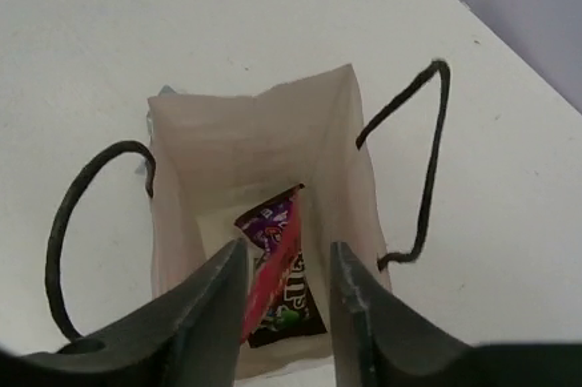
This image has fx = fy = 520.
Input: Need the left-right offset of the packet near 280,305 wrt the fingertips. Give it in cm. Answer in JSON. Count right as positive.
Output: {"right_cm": -1.6}
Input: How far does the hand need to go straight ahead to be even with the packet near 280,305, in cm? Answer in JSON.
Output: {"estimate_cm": 10.5}
